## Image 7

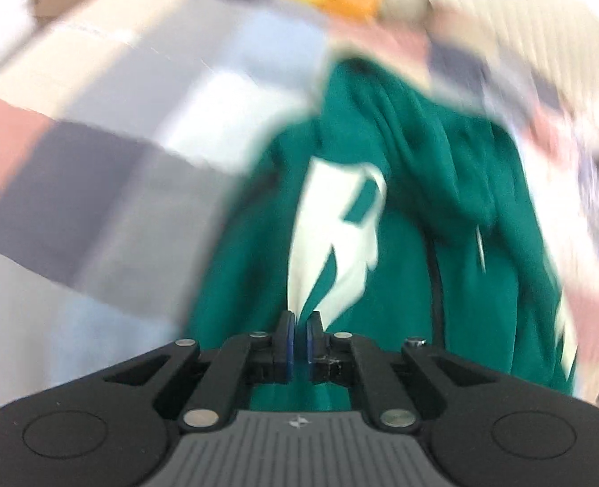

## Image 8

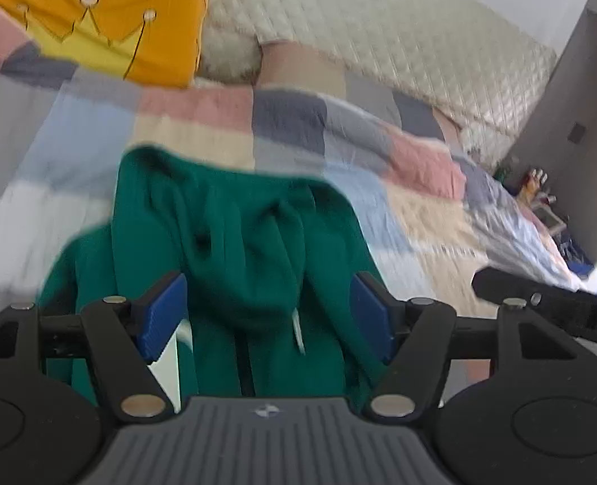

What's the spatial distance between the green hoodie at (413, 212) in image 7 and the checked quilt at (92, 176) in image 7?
0.371 m

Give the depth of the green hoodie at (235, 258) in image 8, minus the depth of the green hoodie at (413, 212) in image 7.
0.110 m

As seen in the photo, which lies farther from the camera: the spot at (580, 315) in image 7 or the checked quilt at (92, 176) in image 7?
The spot at (580, 315) in image 7

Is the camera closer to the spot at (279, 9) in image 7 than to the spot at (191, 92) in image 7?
No

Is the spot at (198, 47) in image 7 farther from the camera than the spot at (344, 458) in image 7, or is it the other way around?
The spot at (198, 47) in image 7

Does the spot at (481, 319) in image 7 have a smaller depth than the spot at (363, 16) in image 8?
Yes

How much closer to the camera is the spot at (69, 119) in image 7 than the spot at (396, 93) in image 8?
0.924 m

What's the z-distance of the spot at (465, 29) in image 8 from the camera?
1.208 m

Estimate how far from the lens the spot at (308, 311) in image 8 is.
0.541 m

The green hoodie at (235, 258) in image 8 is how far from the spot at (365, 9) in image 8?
0.990 m

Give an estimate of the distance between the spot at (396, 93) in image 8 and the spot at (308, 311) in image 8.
0.948 m

